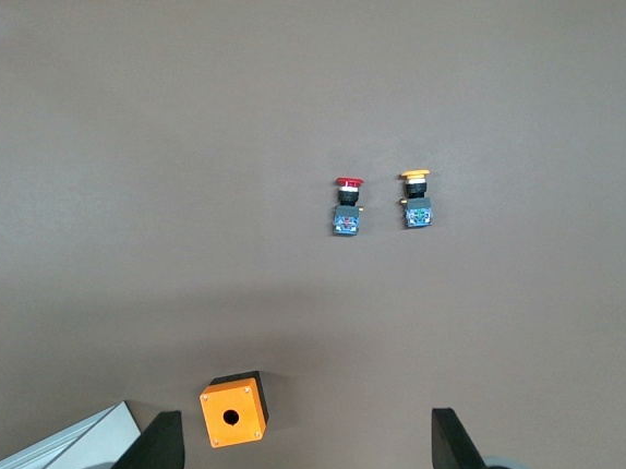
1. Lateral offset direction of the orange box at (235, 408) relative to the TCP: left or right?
left
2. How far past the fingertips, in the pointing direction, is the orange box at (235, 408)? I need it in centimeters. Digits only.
38.7
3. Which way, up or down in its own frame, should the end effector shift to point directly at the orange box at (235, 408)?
down
